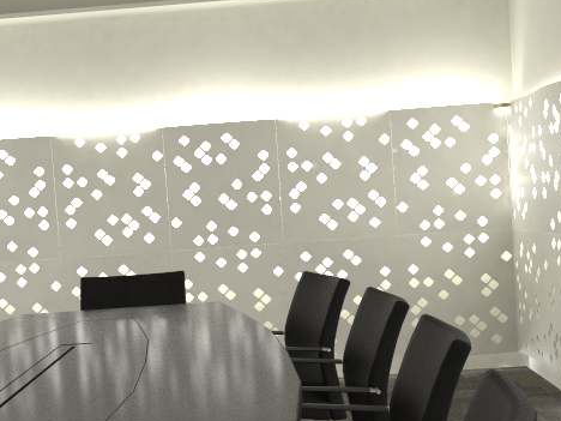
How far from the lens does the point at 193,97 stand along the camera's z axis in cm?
574

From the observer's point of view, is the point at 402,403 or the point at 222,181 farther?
the point at 222,181

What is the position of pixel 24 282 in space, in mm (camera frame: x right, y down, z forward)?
(-1405, 393, 5752)

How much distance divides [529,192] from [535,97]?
1.54ft

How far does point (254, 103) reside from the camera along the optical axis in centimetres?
574

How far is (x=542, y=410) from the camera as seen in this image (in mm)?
4686

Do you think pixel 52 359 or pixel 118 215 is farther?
pixel 118 215

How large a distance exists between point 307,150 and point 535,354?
1.55 metres

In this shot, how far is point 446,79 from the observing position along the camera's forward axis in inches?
226

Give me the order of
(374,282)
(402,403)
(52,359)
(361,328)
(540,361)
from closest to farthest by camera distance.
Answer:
(402,403)
(52,359)
(361,328)
(540,361)
(374,282)

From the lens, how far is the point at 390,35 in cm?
574

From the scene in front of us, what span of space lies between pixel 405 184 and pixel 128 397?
12.1 ft

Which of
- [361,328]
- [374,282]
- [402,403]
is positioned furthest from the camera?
[374,282]

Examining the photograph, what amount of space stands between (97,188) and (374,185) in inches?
57.4

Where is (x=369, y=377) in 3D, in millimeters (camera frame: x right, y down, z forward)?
(220, 413, 2631)

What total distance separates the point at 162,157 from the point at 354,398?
288cm

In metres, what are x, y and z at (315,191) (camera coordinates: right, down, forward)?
(0.18, -0.10, 5.61)

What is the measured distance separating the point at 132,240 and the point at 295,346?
84.5 inches

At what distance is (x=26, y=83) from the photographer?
5728mm

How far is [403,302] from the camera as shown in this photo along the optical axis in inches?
104

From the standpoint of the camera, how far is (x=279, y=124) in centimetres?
561

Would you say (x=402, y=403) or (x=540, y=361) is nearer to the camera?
(x=402, y=403)

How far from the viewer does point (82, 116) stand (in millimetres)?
5733
